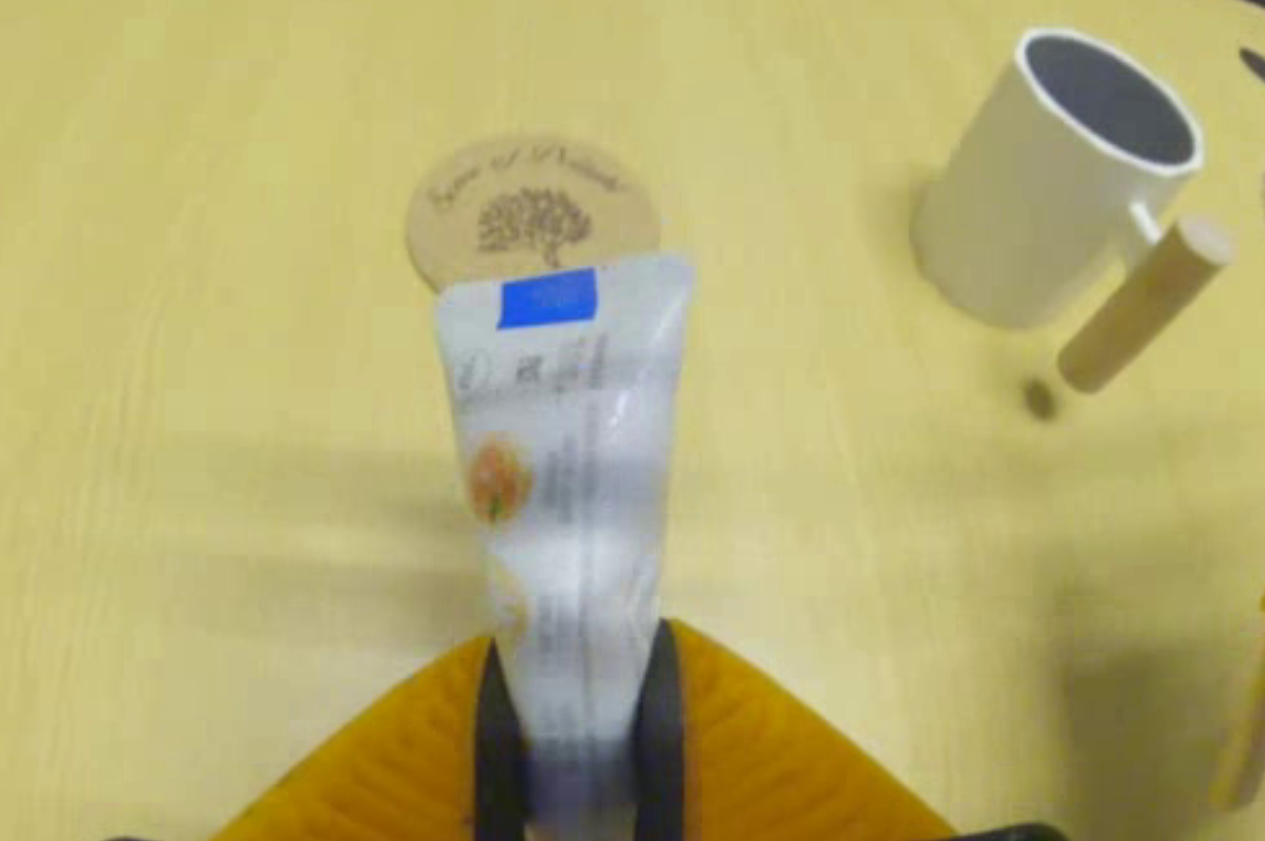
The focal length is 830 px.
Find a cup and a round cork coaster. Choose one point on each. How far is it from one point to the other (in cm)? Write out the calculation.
Cup: at (1044, 212), depth ~ 26.9 cm
Round cork coaster: at (527, 205), depth ~ 32.4 cm
Difference in the image plane ~ 19.2 cm
Depth difference = 32.4 - 26.9 = 5.5 cm
Distance = sqrt(difference in the image plane**2 + depth difference**2) = sqrt(19.2**2 + 5.5**2) = 20.0 cm
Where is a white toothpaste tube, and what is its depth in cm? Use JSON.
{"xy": [561, 341], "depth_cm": 11.7}
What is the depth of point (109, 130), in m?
0.340
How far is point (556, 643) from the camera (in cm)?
11.2
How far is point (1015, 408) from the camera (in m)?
0.287
